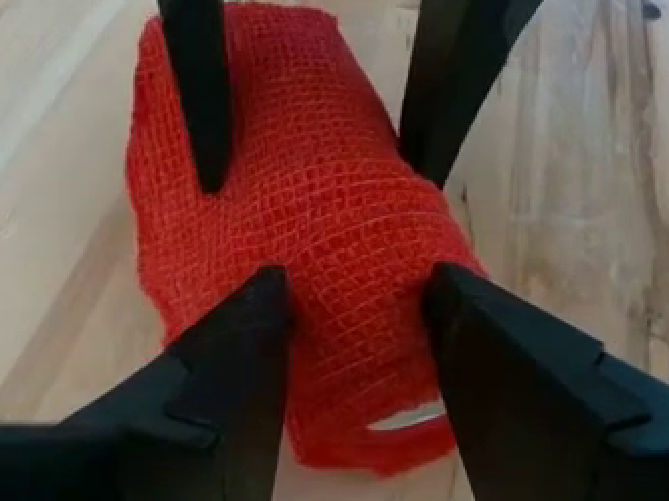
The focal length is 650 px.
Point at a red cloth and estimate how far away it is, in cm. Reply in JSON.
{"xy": [328, 211], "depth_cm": 11.8}
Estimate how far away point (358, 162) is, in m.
0.124
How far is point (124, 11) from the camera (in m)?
0.239
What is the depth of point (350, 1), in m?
0.235
